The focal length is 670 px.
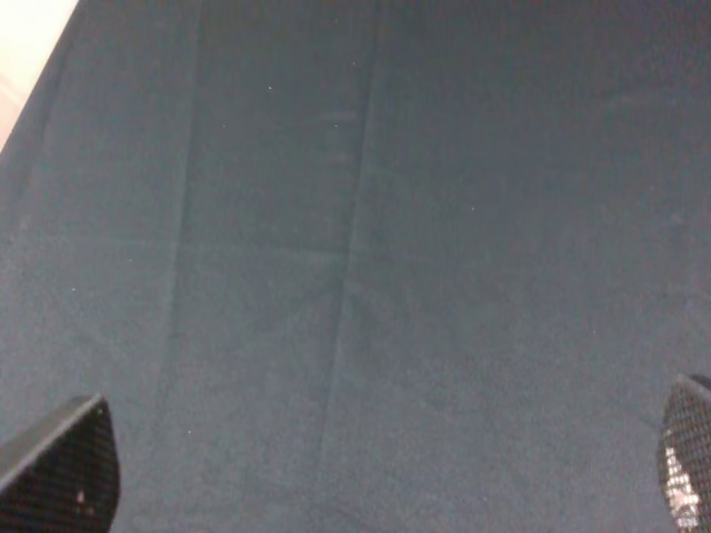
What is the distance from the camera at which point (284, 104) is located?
471mm

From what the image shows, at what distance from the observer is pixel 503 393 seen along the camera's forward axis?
0.369m

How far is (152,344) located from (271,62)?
9.02 inches

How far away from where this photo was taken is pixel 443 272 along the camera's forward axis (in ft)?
1.336

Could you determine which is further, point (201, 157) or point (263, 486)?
point (201, 157)

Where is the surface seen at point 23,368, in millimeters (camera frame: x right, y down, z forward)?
(-176, 56, 363)

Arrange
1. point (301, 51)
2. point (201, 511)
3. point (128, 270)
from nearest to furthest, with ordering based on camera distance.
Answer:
point (201, 511)
point (128, 270)
point (301, 51)

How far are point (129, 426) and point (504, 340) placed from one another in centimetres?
20.8

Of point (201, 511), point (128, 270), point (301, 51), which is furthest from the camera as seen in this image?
point (301, 51)

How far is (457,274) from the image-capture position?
0.407m

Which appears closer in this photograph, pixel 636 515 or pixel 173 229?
pixel 636 515

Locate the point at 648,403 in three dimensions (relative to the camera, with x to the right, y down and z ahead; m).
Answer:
(0.159, 0.076, 0.369)

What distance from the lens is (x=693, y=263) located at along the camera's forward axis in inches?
16.44

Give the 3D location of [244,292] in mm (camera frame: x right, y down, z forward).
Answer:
(-64, 17, 393)

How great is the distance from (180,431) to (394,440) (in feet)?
0.363

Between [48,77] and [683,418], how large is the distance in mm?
463

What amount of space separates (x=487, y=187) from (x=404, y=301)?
0.104 metres

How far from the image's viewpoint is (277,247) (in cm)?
41.0

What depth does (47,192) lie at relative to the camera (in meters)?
0.422

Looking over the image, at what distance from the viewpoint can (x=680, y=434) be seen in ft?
0.352

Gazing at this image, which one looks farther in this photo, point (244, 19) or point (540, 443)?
point (244, 19)

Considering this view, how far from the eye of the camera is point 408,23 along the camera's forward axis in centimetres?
52.2

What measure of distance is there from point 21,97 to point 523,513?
41.3 cm
